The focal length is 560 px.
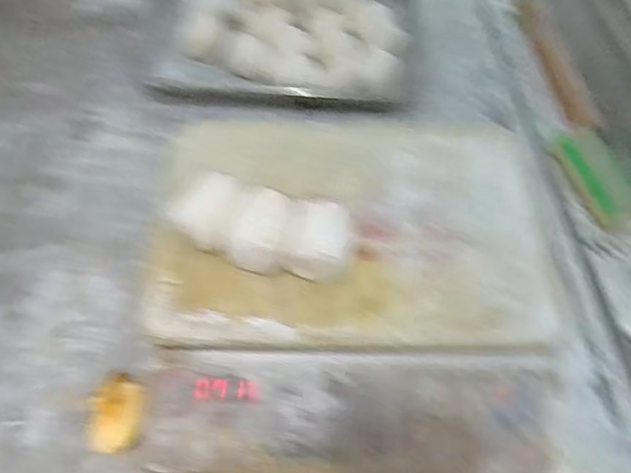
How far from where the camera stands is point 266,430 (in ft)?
1.451

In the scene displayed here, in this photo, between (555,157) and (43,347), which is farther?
(555,157)

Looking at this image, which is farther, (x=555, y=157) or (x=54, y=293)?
(x=555, y=157)

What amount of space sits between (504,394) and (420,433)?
73 mm

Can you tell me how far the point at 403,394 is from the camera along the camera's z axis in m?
0.435

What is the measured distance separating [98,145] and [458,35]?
0.514 m

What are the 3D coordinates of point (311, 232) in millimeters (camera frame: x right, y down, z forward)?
(-3, -3, 436)

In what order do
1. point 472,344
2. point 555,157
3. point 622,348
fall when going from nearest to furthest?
point 472,344 → point 622,348 → point 555,157

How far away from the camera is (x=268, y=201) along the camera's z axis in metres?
0.443

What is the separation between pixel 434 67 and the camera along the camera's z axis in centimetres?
76.4

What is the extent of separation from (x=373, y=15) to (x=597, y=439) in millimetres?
573

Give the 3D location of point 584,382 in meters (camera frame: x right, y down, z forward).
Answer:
(0.252, 0.136, 0.520)

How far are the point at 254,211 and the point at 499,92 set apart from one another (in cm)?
43.4

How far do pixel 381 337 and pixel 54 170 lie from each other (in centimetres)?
44.0

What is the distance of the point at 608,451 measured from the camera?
483 mm

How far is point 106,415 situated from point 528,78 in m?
0.640

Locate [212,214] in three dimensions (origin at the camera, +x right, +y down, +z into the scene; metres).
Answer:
(-0.082, -0.017, 0.447)

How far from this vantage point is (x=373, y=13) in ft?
2.488

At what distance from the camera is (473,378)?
1.430 feet

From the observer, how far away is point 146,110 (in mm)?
688

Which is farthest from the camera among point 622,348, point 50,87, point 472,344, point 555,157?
point 50,87

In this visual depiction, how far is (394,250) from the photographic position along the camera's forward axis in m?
0.466

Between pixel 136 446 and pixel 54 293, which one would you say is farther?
pixel 54 293
